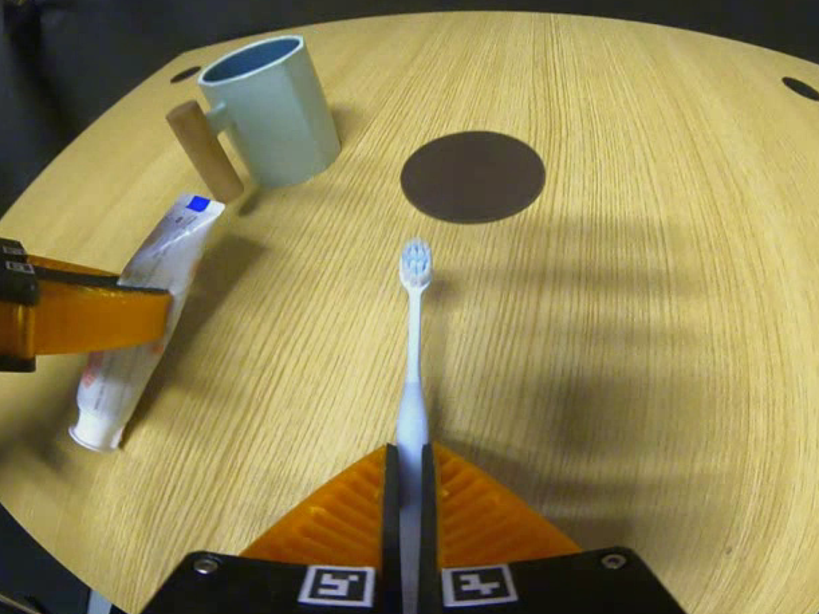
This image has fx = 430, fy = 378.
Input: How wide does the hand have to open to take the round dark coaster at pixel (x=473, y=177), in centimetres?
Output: 9.7 cm
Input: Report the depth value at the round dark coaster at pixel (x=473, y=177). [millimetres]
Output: 269 mm
